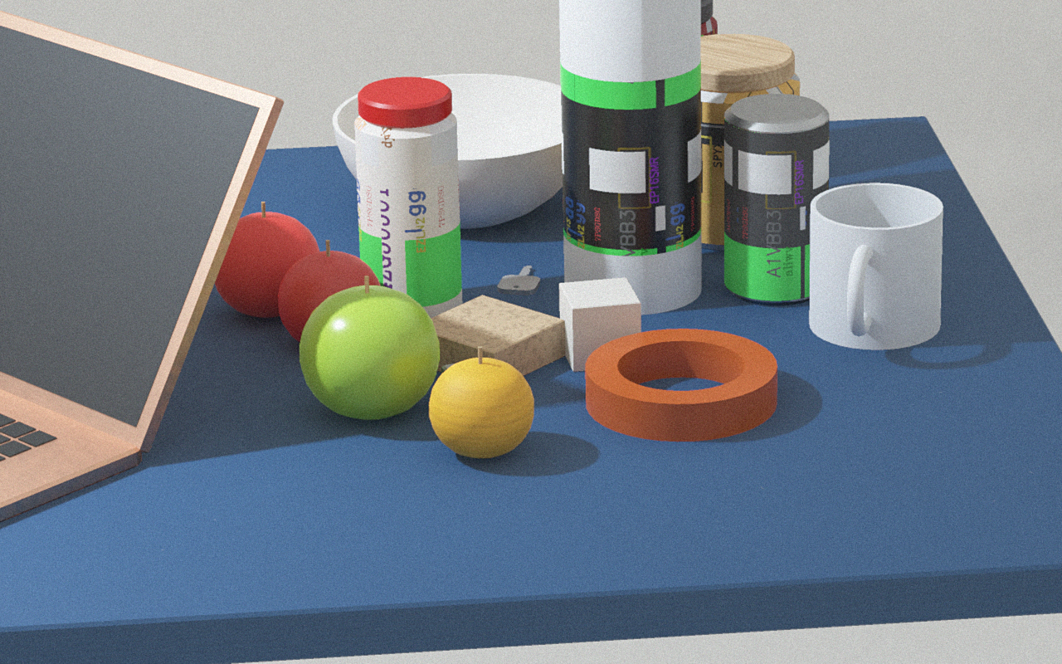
camera depth of the can at column 772, row 195: 2.33 m
line length the box at column 499, row 334 to the can at column 772, row 195: 0.20 m
sensor-to-mug at column 875, row 266 distance: 2.28 m
measured depth of the key at column 519, row 283: 2.40 m
the box at column 499, row 334 camera depth: 2.27 m
distance camera to the spot at pixel column 556, row 280: 2.42 m
which nearer the spot at pixel column 895, row 11 or the spot at pixel column 62, row 251: the spot at pixel column 62, row 251
